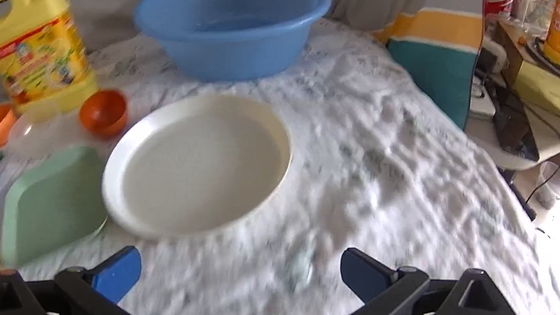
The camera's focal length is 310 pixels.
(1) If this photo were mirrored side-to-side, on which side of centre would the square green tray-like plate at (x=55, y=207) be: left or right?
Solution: right
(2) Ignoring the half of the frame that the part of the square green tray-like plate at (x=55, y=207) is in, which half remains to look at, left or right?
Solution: right
